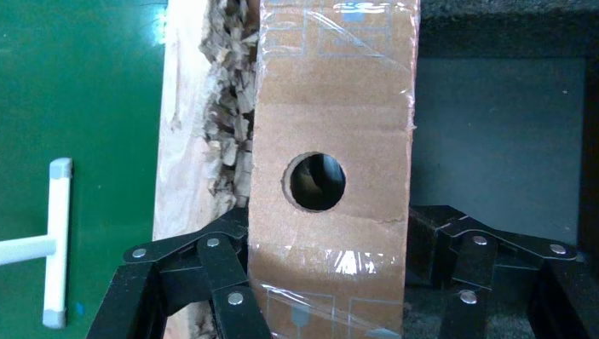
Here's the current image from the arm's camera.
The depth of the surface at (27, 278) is 42.1 centimetres.
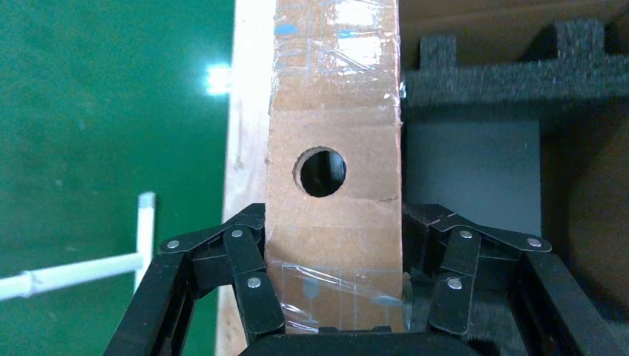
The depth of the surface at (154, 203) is 52.0 centimetres.
